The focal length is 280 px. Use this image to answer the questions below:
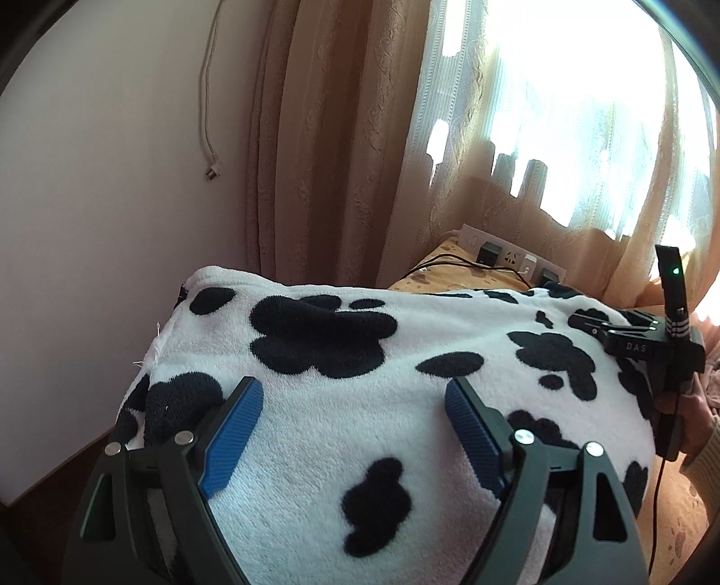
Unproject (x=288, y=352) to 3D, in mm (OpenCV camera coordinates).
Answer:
(-31, 22, 128)

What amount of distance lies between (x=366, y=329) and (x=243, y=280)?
92 millimetres

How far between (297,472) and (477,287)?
40.3 cm

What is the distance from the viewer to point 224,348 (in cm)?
12.3

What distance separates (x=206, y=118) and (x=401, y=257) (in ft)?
2.130

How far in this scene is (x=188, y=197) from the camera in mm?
614

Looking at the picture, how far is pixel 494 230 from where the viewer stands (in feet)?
1.866

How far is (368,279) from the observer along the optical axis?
2.515ft

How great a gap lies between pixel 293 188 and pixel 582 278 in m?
0.764

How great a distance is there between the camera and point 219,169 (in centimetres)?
64.7

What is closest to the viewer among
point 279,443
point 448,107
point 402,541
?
point 402,541

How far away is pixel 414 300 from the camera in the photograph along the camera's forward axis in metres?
0.191

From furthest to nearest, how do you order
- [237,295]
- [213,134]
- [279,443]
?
[213,134] → [237,295] → [279,443]

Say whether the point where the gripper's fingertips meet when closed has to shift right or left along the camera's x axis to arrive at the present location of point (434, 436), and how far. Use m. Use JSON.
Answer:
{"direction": "right", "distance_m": 0.030}

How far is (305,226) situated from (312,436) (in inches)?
28.09

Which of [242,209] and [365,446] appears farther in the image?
[242,209]

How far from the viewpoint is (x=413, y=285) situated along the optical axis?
382 mm

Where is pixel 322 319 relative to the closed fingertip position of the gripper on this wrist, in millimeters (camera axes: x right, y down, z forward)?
(-17, -28, 17)

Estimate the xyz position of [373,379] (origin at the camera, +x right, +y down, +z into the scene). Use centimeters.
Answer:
(0.8, 3.2, 11.9)

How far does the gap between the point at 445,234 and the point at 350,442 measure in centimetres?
58.0

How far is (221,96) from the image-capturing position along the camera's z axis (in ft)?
1.719

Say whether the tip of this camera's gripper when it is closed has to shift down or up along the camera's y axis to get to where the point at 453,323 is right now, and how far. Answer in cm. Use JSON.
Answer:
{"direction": "up", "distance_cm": 2.4}

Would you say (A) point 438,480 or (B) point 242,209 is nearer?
(A) point 438,480

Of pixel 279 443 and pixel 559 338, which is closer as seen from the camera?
pixel 279 443

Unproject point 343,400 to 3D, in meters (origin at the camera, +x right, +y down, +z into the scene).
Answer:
(-0.005, 0.038, 0.106)

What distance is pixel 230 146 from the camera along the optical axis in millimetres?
637

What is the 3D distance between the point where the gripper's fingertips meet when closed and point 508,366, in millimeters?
84
